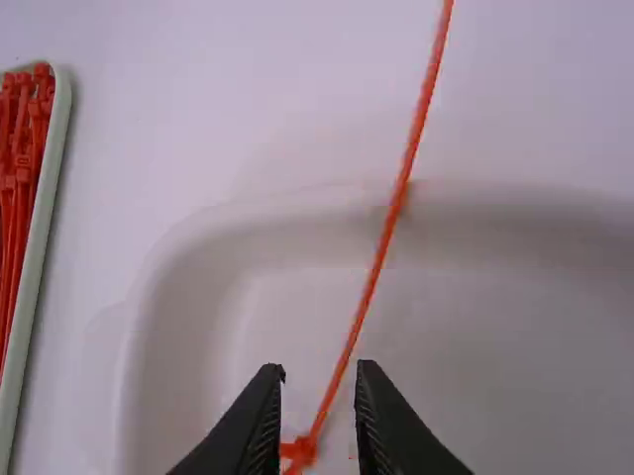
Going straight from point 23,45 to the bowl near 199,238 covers 29.1 cm.
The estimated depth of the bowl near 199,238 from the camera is 15.3 cm.
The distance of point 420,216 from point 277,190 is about 8.1 cm.
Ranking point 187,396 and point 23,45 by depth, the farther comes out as point 23,45.
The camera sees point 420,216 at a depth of 12.7 cm.
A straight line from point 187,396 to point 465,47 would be 18.9 cm long.
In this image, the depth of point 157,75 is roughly 23.6 cm.
